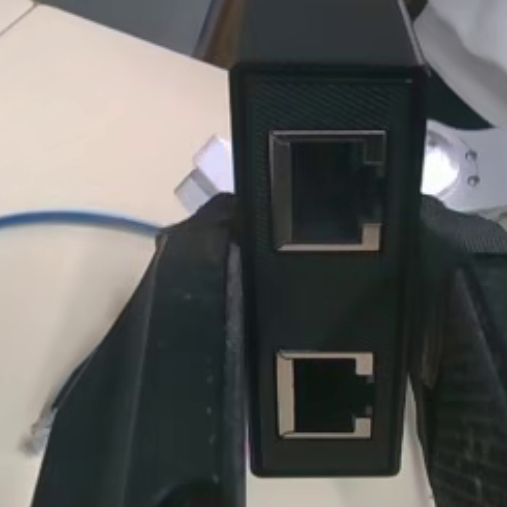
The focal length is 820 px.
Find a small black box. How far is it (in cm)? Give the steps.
Location: (327, 79)
Edges: (239, 210), (419, 210)
Span in pixels = 419 - 239 = 180 px
Actual span: about 1.8 cm
Depth = focal length * actual span / span in pixels = 820 * 1.8 / 180 = 8.2 cm
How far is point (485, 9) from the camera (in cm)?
74.6
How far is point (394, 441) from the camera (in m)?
0.094
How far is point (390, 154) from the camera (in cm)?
8.1
